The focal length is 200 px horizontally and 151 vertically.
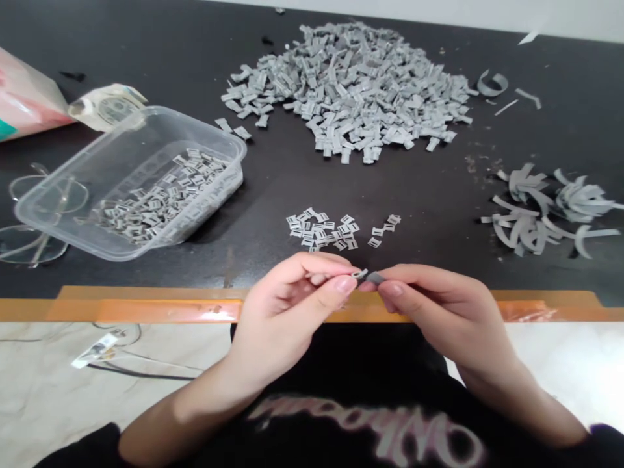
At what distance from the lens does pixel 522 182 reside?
23.8 centimetres

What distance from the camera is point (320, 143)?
0.259 meters

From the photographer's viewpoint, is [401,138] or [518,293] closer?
[518,293]

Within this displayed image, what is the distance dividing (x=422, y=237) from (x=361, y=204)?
0.091 meters

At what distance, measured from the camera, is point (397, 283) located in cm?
12.3

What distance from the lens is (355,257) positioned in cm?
22.7

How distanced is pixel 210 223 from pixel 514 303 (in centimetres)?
36.6

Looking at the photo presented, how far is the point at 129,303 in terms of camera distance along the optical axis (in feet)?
3.187

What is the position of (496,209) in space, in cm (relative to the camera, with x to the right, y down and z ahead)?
(23.5, -4.1, 23.4)

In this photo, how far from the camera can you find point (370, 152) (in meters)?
0.254

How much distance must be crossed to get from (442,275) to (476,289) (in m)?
0.024

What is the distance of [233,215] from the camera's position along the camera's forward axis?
9.77 inches

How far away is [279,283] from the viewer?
13.5 cm

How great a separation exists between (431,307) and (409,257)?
0.387 feet

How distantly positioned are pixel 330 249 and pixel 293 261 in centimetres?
9.7

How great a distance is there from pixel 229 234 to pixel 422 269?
20.2 cm

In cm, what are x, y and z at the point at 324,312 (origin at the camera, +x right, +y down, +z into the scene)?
(0.8, 6.2, 12.2)

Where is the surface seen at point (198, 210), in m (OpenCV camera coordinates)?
(-0.114, -0.032, 0.222)

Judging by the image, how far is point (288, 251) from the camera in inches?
9.13
